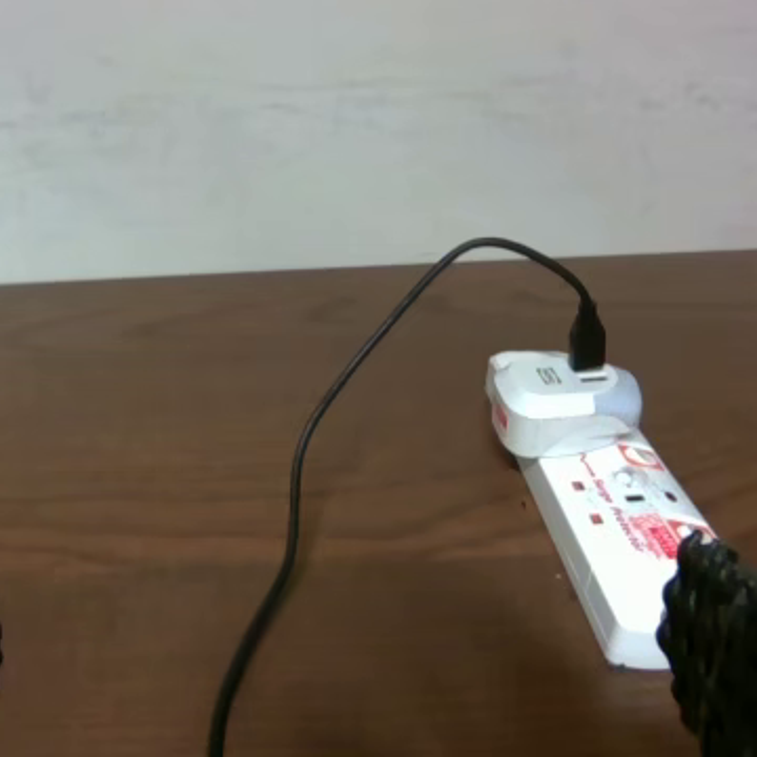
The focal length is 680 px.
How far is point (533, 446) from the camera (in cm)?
33.3
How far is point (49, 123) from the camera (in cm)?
54.4
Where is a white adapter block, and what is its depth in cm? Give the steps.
Pixel: (621, 514)
Endpoints: (568, 574), (700, 515)
Span in the image = sqrt((700 - 568)^2 + (574 - 515)^2) = 145 px
Actual span ≈ 6.4 cm
Distance = focal length * actual span / span in the image = 680 * 6.4 / 145 = 30.0 cm
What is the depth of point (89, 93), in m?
0.53
